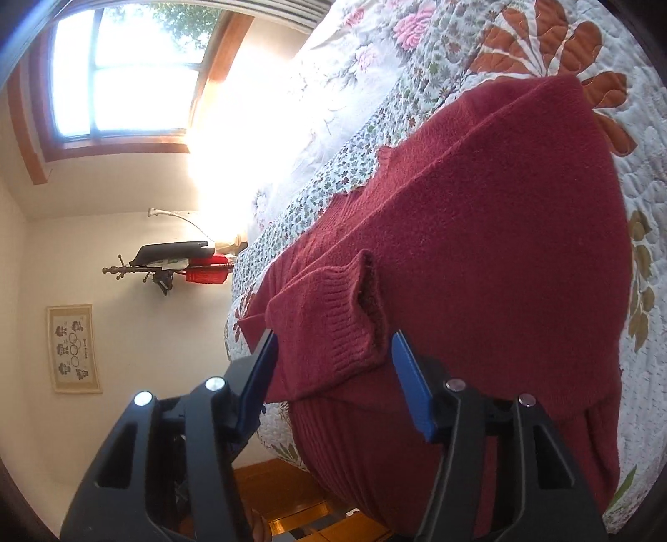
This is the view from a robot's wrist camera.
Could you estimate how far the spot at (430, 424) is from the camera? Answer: I'd say 6.6 cm.
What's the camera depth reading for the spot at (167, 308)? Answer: 213.6 cm.
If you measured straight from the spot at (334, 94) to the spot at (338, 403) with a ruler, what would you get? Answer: Just about 73.7 cm.
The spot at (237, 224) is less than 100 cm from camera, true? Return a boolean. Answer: False
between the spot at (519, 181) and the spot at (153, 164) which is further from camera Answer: the spot at (153, 164)
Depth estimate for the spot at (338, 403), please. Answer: Around 22.0 cm.
